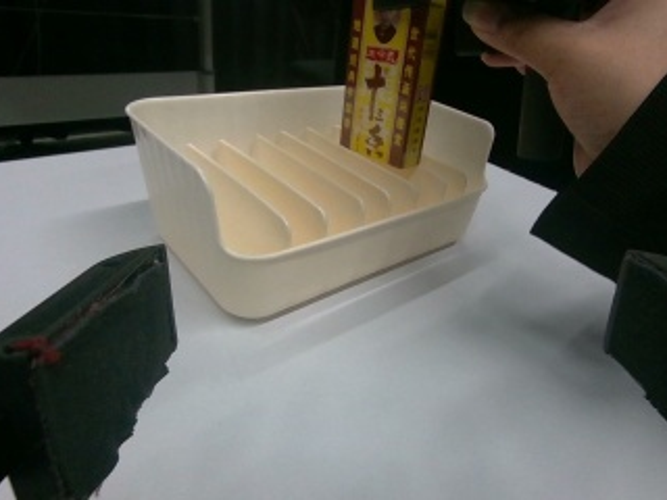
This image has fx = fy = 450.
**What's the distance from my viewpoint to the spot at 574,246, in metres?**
Approximately 0.217 m

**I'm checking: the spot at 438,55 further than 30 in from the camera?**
No

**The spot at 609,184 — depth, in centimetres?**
Approximately 19.7 cm

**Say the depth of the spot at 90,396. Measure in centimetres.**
Approximately 6.4 cm

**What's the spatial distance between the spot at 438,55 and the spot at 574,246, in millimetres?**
Approximately 148 mm

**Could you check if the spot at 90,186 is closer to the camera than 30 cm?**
No

